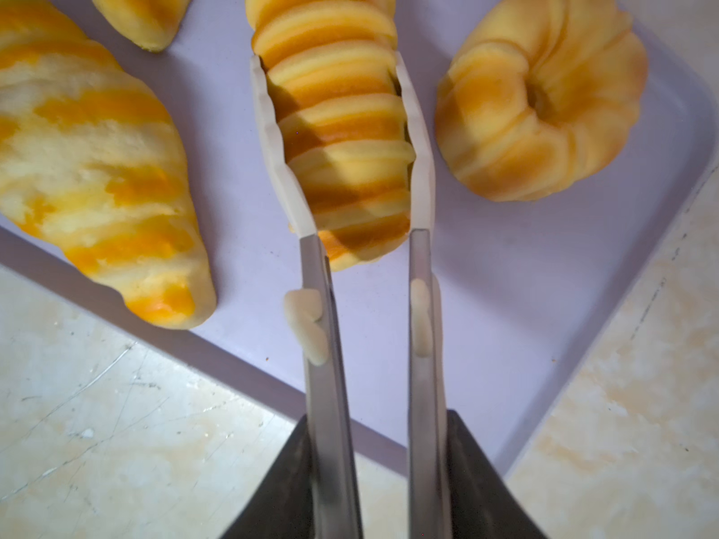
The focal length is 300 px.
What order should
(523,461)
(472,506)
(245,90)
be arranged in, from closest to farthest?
(472,506) → (245,90) → (523,461)

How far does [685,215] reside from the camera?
17.9cm

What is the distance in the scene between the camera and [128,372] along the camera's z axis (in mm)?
185

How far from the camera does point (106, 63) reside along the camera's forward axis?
0.135 meters

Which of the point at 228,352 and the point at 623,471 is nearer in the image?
the point at 228,352

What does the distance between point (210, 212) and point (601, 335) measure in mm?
241

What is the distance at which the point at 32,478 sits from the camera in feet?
0.633

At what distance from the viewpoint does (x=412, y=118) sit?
0.378 ft

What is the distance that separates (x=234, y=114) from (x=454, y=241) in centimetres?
13.7

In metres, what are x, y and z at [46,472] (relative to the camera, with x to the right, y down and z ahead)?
(-0.185, 0.112, 0.192)

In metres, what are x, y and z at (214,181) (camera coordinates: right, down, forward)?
(-0.077, -0.044, 0.167)

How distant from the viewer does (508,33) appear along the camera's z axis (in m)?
0.123

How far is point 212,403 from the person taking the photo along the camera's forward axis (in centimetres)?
18.9

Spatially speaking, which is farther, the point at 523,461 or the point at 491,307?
the point at 523,461

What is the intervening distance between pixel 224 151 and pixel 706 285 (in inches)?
12.19

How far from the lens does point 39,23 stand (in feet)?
0.431

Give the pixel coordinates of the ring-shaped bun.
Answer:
(502,139)

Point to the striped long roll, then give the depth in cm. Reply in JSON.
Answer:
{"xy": [343, 117], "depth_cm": 11.1}
